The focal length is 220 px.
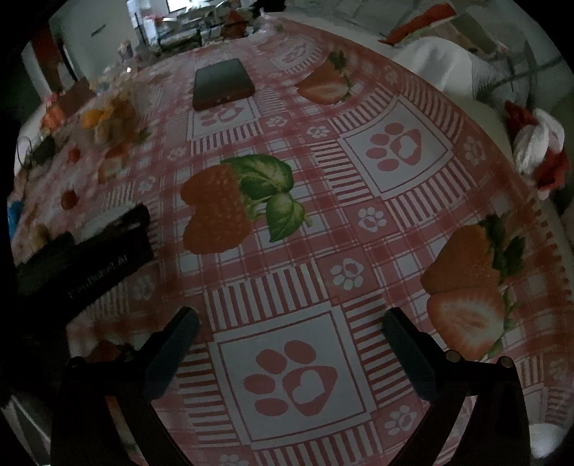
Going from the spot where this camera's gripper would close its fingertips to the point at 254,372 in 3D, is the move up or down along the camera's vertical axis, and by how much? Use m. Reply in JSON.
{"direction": "down", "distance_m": 0.031}

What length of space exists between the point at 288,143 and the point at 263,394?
0.176m

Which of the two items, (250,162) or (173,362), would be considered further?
(250,162)

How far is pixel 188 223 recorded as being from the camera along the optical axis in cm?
14.0

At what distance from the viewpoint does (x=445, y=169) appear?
4.60 inches

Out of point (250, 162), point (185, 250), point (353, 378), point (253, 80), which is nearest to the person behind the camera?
point (353, 378)

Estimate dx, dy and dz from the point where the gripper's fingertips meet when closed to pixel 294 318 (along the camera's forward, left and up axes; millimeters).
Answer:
(-16, -2, -2)

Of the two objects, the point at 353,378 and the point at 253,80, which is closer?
the point at 353,378

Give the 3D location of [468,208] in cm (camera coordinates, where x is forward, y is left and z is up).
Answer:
(10.7, -11.5, 2.4)

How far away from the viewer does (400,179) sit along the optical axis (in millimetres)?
139

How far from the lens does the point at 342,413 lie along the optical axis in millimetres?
89

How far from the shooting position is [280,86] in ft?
0.706

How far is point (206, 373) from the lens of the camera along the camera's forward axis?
10.1 centimetres

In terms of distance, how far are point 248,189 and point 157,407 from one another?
0.519 ft

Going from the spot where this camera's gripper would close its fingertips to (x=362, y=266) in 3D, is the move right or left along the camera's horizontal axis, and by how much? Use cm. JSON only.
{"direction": "right", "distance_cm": 4.1}

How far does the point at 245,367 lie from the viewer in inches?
4.05

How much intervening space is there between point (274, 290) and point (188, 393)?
8.0 centimetres

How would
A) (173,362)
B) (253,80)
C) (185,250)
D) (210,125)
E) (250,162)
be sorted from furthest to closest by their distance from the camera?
(253,80) > (210,125) > (250,162) > (185,250) > (173,362)

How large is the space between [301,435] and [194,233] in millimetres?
138

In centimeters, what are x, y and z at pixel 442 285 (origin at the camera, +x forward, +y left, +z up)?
(10.9, -9.3, -2.5)

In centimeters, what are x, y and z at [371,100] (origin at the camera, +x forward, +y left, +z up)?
(15.9, -7.4, 13.0)

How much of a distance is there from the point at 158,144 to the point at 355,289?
22.4cm

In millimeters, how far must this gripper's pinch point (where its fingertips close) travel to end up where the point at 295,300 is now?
14

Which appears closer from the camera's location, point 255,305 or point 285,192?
point 255,305

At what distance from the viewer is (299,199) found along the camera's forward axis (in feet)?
0.470

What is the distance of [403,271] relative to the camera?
11.9 cm

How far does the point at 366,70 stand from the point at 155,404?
1.015ft
